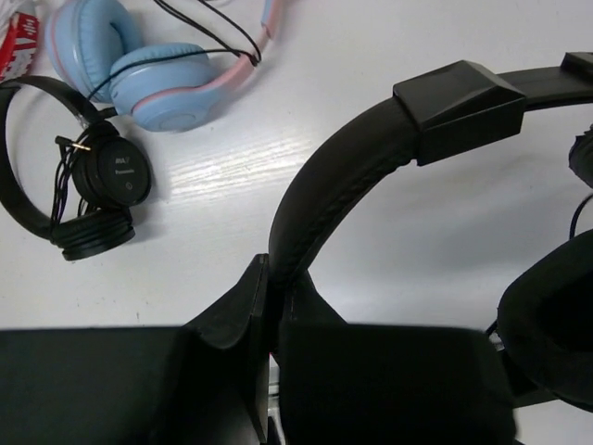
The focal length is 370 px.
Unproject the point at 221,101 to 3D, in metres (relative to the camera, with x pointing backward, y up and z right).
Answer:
(-0.356, 0.122, -0.073)

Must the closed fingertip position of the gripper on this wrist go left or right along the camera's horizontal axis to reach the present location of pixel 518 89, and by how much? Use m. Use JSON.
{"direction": "right", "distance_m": 0.060}

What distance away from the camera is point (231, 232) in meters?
0.378

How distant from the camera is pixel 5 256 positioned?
16.02 inches

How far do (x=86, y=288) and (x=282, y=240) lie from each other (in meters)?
0.384

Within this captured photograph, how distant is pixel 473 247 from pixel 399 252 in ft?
0.235

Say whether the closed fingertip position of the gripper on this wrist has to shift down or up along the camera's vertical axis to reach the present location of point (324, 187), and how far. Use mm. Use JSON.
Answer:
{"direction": "up", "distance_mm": 27}

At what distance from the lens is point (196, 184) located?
373 millimetres

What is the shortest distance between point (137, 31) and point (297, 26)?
15.1 cm

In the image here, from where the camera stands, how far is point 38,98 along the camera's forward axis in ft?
1.220

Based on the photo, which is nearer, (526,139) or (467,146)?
(467,146)

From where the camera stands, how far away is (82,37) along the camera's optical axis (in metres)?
0.283

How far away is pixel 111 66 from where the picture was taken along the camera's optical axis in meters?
0.297

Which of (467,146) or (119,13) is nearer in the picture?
(467,146)

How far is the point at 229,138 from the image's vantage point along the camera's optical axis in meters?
0.362

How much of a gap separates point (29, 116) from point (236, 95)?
8.75 inches

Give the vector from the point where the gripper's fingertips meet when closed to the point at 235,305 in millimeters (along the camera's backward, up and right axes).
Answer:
(55, -4, -10)

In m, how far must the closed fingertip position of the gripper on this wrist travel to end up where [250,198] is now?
0.228

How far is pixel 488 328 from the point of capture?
35.7cm

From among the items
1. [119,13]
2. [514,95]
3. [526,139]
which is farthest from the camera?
[526,139]

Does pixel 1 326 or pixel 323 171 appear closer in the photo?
pixel 323 171

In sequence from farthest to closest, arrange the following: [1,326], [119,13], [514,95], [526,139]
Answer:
[1,326], [526,139], [119,13], [514,95]

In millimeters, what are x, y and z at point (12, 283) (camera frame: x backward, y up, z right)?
(-412, -66, -325)

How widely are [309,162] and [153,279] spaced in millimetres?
341

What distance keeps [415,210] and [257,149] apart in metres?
0.167

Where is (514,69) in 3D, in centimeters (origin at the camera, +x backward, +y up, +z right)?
(-32.6, 14.2, 19.7)

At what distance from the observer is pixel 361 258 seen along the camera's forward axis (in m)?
0.369
